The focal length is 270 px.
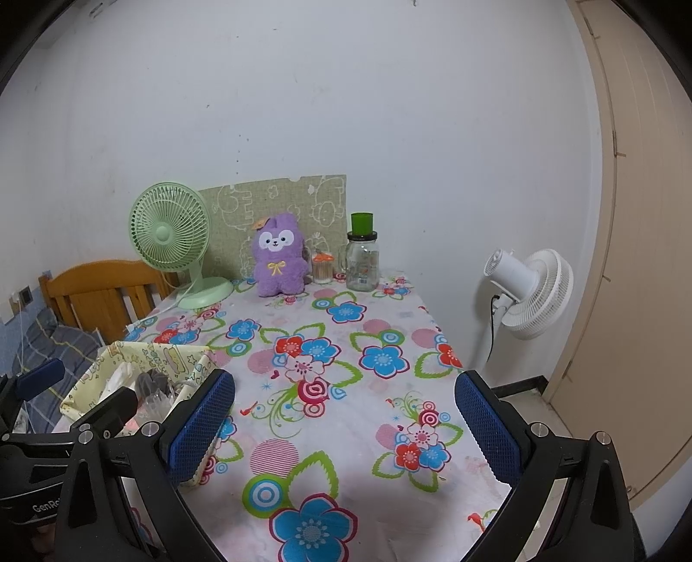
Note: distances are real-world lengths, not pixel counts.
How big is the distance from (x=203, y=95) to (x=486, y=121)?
0.839 m

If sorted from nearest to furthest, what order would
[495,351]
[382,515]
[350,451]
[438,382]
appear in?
[382,515], [350,451], [438,382], [495,351]

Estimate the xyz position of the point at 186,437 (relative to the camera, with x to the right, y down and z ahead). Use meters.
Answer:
(-0.050, 0.045, 0.065)

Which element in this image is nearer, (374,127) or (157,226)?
(157,226)

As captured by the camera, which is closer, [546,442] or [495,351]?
[546,442]

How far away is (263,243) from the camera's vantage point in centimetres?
64.4

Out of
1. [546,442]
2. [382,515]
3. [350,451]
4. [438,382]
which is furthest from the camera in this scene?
[438,382]

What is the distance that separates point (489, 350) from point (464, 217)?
44.3cm

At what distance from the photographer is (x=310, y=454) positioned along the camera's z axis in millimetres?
266

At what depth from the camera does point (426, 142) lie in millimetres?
628

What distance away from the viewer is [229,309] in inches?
23.44

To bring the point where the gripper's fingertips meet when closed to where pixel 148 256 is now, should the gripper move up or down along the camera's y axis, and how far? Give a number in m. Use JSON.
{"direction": "up", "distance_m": 0.130}

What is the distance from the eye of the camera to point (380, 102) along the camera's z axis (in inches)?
22.70

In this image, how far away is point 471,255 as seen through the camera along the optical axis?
0.779 meters

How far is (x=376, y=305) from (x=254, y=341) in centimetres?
27.1

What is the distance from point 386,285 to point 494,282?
32.0 centimetres

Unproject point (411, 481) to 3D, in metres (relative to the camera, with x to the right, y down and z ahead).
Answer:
(0.071, 0.197, 0.226)

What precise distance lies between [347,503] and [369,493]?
0.084 feet

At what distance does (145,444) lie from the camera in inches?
2.15

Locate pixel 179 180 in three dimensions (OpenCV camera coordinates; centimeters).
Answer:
(-48.7, -34.3, 62.6)

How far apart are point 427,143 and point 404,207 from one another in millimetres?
204

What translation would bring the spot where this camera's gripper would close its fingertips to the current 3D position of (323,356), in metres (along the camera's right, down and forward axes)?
(-0.035, 0.064, 0.304)

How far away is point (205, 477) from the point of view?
8.80 inches

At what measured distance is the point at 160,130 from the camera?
54.5cm

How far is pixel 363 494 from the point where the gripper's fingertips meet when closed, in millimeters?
189

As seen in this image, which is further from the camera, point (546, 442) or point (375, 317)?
point (375, 317)

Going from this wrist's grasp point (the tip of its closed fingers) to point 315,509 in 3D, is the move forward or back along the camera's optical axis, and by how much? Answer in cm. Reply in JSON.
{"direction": "forward", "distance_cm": 7.3}
